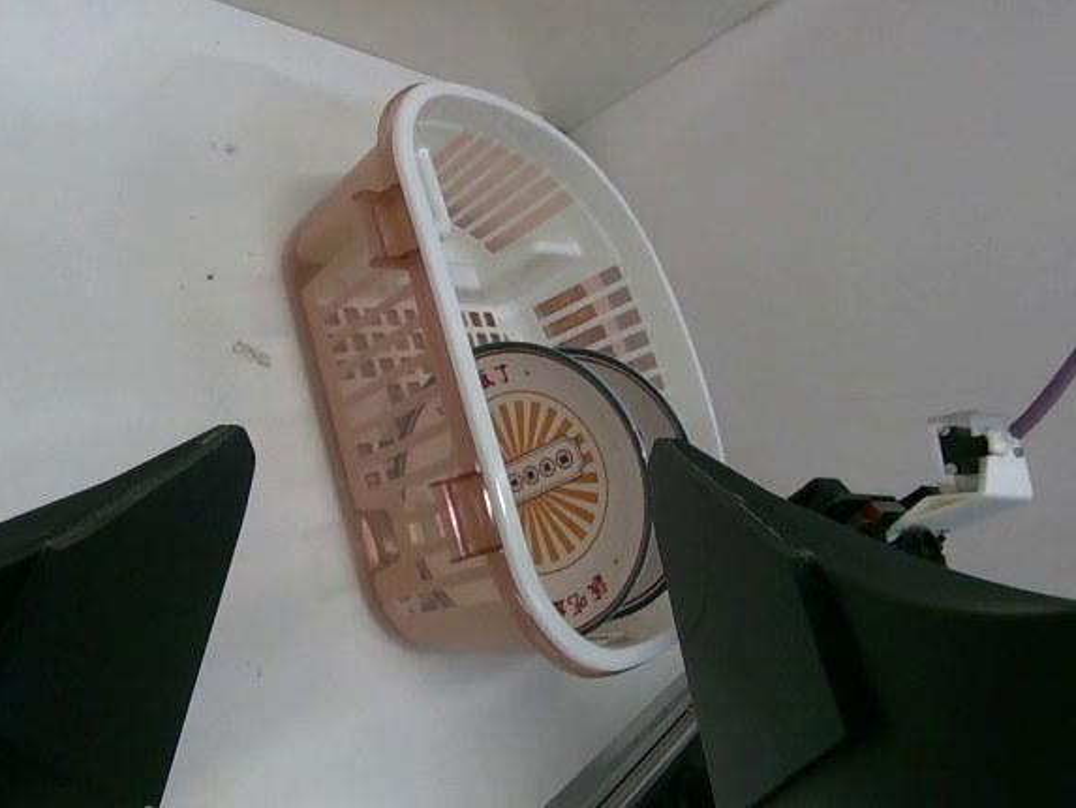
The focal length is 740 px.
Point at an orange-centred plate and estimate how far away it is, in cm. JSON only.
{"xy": [569, 440], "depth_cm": 47.5}
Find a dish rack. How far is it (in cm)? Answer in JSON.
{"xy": [477, 230], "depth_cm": 69.2}
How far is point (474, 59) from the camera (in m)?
0.81
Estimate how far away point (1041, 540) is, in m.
0.75
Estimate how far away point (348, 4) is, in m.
0.67
